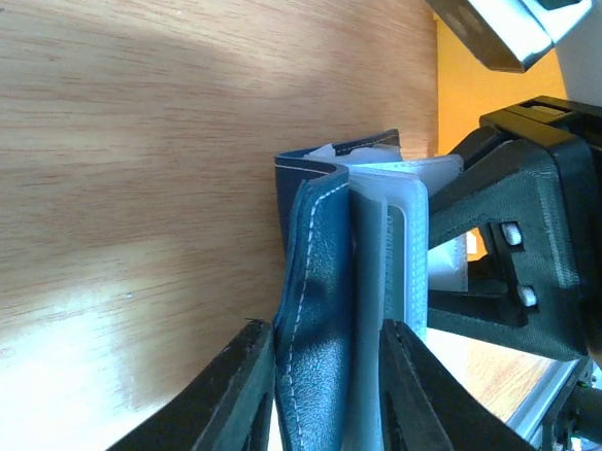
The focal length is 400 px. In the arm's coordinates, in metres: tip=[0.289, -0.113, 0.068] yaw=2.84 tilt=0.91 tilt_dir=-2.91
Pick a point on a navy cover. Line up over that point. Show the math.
Navy cover: at (319, 298)
Where the gripper would land: (327, 343)
Gap right in the picture ≈ -0.005 m
Gap up in the picture ≈ 0.012 m
Picture right, in the arm's axes = (cos(yaw), sin(yaw)) = (cos(2.84), sin(2.84)) = (-0.955, 0.297)
Picture up, in the arm's axes = (-sin(yaw), cos(yaw)) = (-0.297, -0.955)
Move = gap right * picture right + gap up * picture up = -0.005 * (-0.955, 0.297) + 0.012 * (-0.297, -0.955) = (0.001, -0.013) m
Target = tip + move = (0.289, -0.113) + (0.001, -0.013) = (0.290, -0.126) m
Length of the move = sqrt(0.001^2 + (-0.013)^2) = 0.013 m
Already lined up (within 0.02 m)? 0.013 < 0.02, so yes
